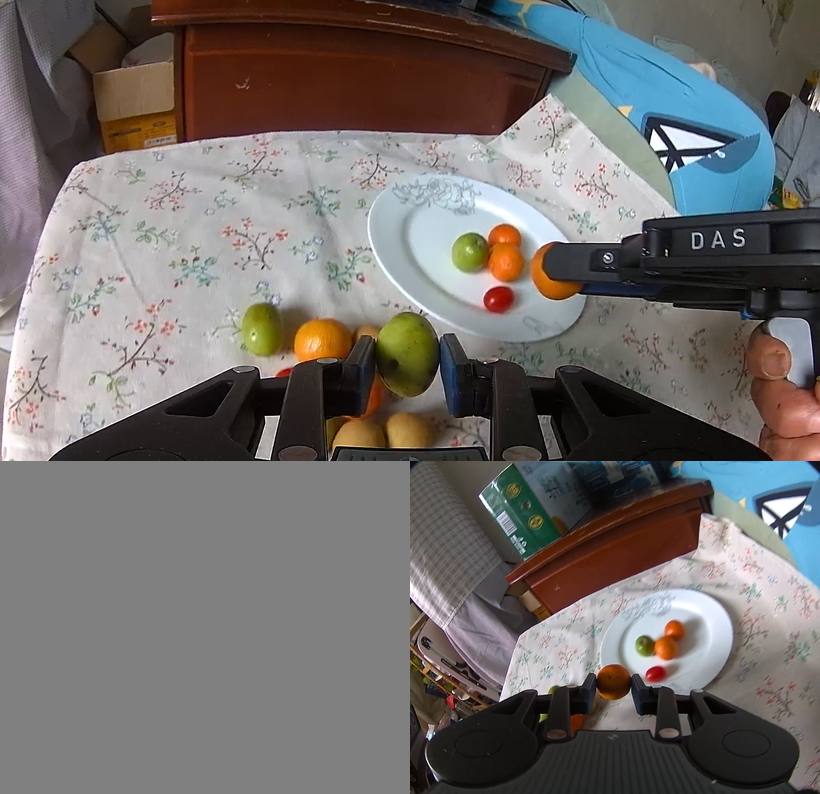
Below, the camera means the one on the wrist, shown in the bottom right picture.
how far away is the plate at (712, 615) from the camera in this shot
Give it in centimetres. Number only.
25.4

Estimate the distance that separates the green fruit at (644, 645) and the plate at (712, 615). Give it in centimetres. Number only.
11.3

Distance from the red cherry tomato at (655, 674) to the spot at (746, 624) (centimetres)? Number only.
15.3

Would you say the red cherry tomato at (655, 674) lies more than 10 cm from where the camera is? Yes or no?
Yes.

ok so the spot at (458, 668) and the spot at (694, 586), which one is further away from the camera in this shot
spot at (458, 668)

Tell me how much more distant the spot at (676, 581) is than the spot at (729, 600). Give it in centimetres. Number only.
9.3

